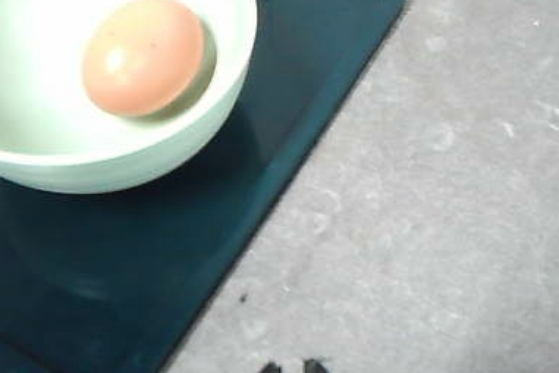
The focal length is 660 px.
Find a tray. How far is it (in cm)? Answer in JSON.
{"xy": [68, 295], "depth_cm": 25.6}
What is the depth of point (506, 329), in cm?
25.7
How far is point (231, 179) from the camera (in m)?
0.283
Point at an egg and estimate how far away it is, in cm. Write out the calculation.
Location: (143, 56)
Endpoints: (84, 57), (201, 57)
Span in the image = 201 - 84 = 117 px
True span ~ 5.0 cm
Depth = focal length * true span / span in the image = 660 * 5.0 / 117 = 28.2 cm
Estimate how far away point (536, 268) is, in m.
0.269
